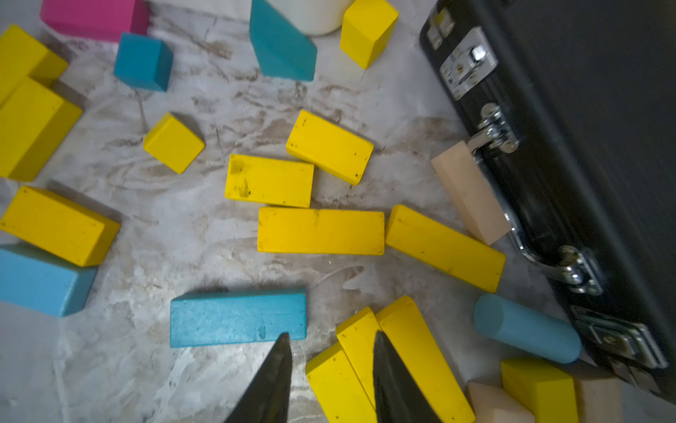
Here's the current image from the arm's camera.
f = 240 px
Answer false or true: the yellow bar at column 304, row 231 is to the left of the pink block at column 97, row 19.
false
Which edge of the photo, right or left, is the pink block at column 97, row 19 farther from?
right
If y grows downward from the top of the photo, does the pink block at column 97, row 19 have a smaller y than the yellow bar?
yes
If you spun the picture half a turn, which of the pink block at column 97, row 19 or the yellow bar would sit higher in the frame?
the yellow bar
